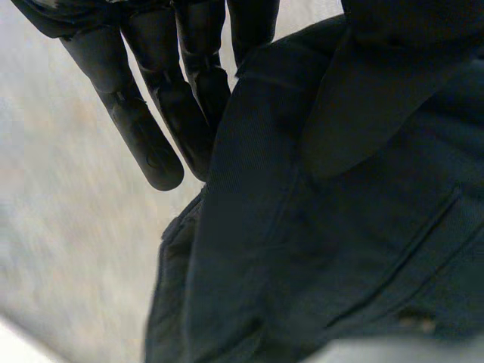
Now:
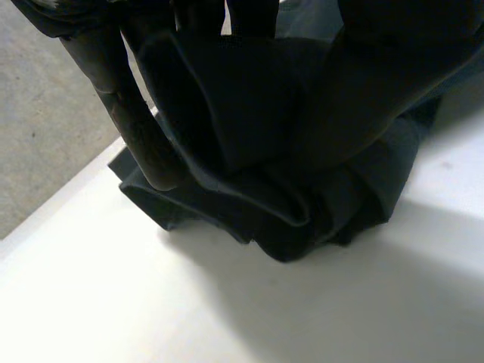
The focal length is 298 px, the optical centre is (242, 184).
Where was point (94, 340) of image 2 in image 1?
out of view
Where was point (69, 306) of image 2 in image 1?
out of view
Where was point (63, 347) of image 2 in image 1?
out of view
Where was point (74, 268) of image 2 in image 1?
out of view
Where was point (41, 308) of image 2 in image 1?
out of view
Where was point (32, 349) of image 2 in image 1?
out of view
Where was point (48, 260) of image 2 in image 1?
out of view
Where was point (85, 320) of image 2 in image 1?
out of view
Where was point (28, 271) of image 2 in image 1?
out of view
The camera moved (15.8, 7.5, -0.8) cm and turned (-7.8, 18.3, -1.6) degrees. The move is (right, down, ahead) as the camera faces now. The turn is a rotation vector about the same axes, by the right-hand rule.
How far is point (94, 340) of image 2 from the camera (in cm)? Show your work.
In image 1: out of view, so can't triangulate
Depth ≈ 15.8 cm
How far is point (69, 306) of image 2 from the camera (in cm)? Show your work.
In image 1: out of view, so can't triangulate
Depth ≈ 20.0 cm
